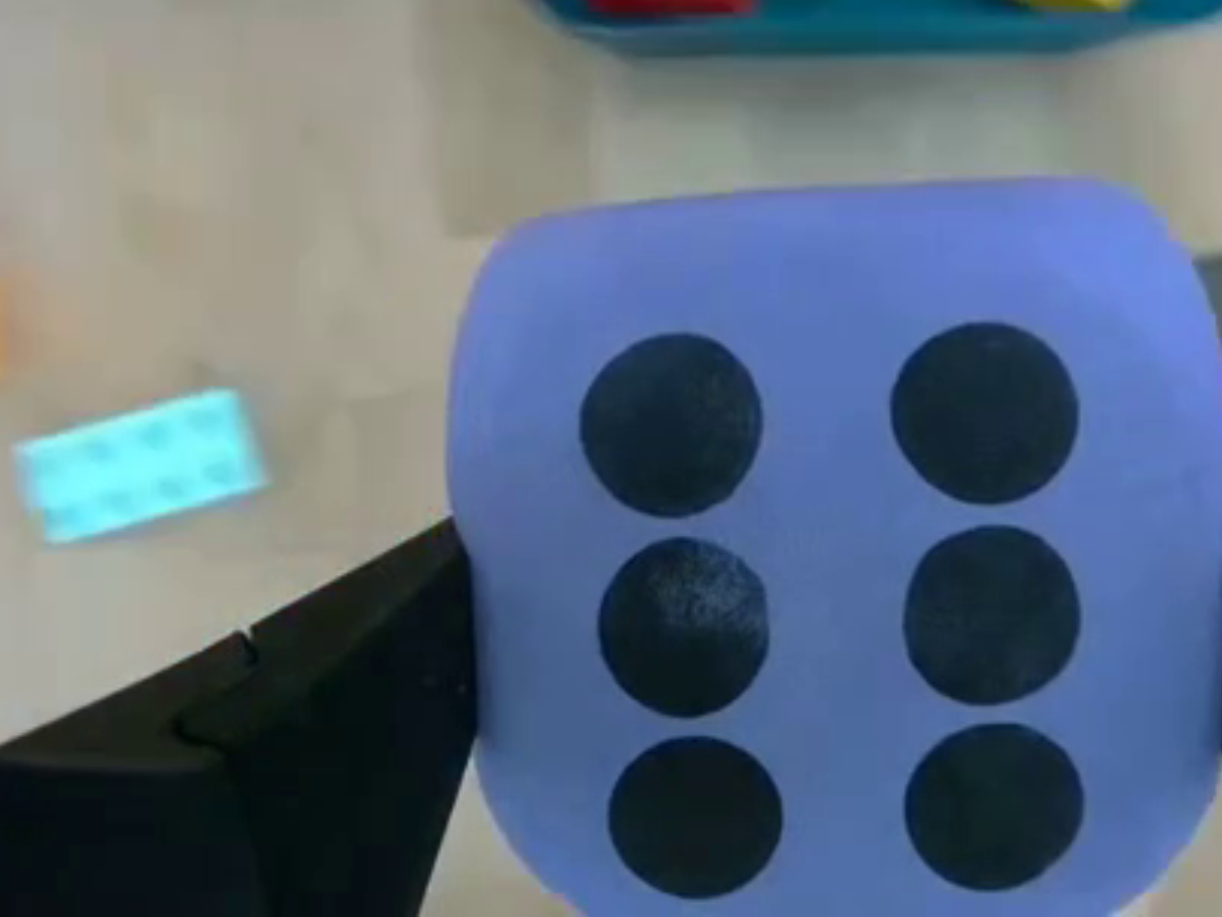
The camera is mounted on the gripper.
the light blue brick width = 3.2 centimeters
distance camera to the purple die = 8.6 centimeters
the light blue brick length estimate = 7.4 centimeters
